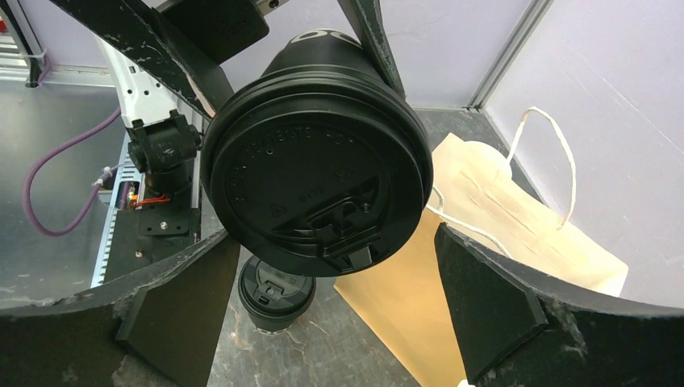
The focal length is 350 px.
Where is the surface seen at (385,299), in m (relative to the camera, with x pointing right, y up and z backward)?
(0.058, -0.133, -0.441)

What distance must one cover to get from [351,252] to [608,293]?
0.958 feet

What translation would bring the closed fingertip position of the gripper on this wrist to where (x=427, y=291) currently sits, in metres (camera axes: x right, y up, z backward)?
(0.095, -0.086, -0.221)

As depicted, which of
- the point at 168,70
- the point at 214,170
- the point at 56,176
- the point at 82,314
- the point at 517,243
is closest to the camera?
the point at 82,314

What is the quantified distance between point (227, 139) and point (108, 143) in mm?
622

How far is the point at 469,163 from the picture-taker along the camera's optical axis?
38.5 cm

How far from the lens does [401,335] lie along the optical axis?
45.6 cm

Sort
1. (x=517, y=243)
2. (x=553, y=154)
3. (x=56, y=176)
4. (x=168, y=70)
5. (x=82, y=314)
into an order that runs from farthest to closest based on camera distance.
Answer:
(x=553, y=154) > (x=56, y=176) > (x=517, y=243) > (x=168, y=70) > (x=82, y=314)

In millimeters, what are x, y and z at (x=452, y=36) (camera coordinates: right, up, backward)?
(266, 373, -818)

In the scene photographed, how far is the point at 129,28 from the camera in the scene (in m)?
0.142

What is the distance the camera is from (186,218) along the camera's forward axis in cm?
54.0

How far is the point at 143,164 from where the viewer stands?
18.54 inches

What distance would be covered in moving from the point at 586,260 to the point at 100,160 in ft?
2.298

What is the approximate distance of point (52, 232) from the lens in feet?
1.562

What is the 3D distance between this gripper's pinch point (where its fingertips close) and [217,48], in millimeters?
132

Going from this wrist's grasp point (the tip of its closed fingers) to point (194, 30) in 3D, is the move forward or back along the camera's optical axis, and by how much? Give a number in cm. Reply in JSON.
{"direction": "forward", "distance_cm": 3.3}

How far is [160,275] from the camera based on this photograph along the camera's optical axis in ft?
0.302

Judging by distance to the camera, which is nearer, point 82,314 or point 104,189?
point 82,314

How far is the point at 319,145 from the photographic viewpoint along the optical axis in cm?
11.3

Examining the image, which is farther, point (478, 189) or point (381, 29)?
point (478, 189)

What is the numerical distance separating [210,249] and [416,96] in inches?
35.90

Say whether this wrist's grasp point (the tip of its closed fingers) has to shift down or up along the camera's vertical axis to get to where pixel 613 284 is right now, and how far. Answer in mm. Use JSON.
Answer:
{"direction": "down", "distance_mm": 64}

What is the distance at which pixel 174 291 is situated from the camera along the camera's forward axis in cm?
9.3

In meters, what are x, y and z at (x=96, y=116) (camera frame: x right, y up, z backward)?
(-0.450, 0.144, -0.637)

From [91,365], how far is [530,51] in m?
0.981

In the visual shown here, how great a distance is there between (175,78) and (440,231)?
0.446ft
